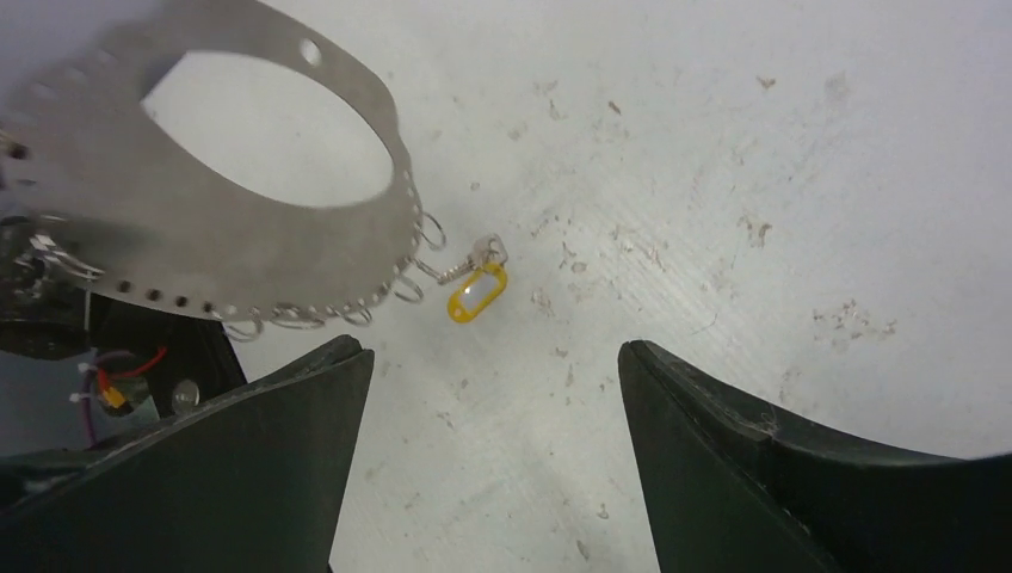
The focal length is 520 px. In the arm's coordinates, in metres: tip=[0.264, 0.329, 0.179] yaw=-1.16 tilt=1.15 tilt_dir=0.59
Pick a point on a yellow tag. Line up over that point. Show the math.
Yellow tag: pixel (482, 287)
Spot straight below the gripper: (604, 384)
Error right in the image ≈ -0.080 m
Error up in the image ≈ 0.067 m
Image right, in the arm's axes = (cos(yaw), sin(yaw)) = (cos(-1.16), sin(-1.16)) = (0.399, -0.917)
Image up, in the arm's axes = (-sin(yaw), cos(yaw)) = (0.917, 0.399)
Move = error right * image right + error up * image up = -0.080 * (0.399, -0.917) + 0.067 * (0.917, 0.399) = (0.030, 0.100) m
New position = tip + move = (0.264, 0.329) + (0.030, 0.100) = (0.294, 0.429) m
Length of the move = sqrt(0.030^2 + 0.100^2) = 0.104 m
Lined up to begin with (within 0.02 m)? 0.104 >= 0.02, so no
